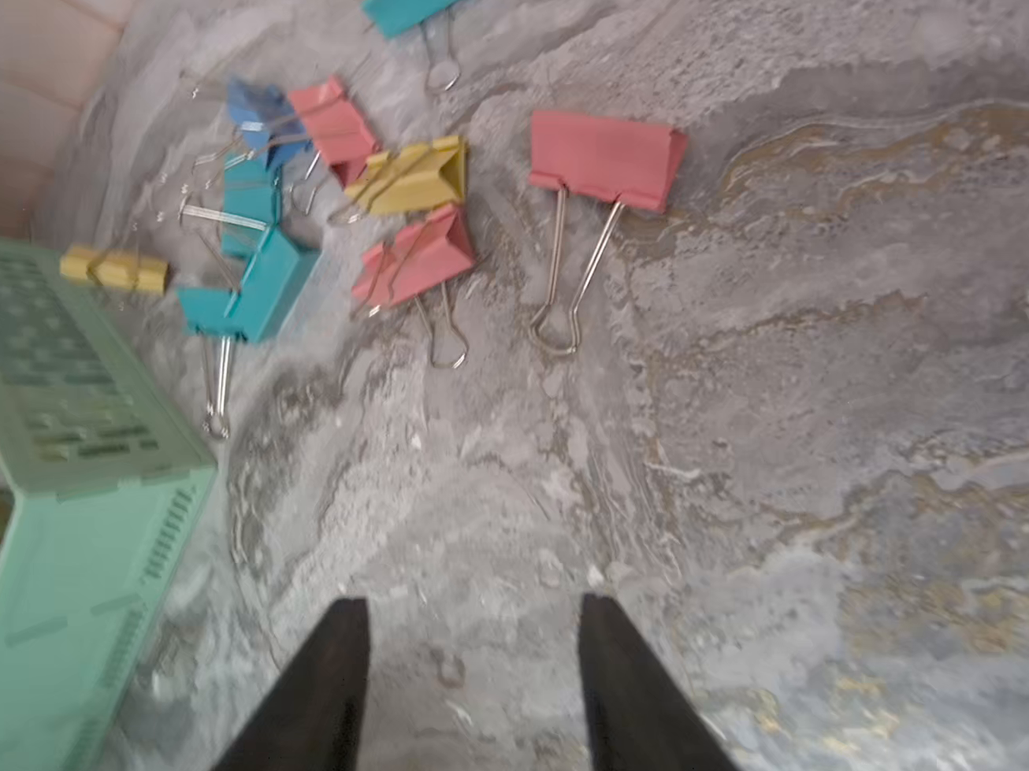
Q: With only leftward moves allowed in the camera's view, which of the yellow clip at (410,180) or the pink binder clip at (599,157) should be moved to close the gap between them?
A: the pink binder clip
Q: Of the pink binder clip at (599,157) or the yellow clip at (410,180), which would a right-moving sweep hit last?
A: the pink binder clip
